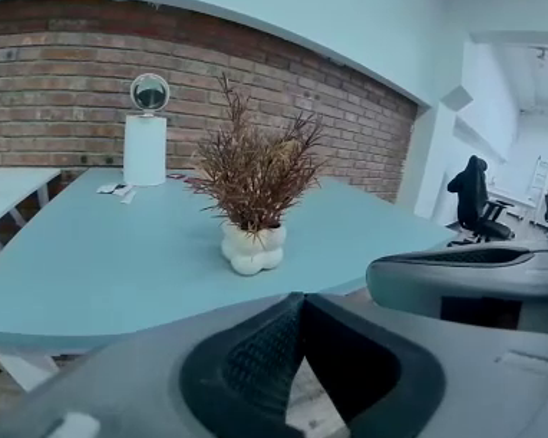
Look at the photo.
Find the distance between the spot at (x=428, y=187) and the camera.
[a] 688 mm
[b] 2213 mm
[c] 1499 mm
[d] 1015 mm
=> [c] 1499 mm
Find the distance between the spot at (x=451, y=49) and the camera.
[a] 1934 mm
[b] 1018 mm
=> [b] 1018 mm
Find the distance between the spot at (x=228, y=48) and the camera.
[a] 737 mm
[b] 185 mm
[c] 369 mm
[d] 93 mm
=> [a] 737 mm
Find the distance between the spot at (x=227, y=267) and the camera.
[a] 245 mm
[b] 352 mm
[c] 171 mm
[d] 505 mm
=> [b] 352 mm
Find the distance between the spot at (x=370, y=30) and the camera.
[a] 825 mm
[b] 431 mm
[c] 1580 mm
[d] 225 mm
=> [a] 825 mm
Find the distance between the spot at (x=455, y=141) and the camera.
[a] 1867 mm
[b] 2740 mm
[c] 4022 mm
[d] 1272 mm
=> [a] 1867 mm
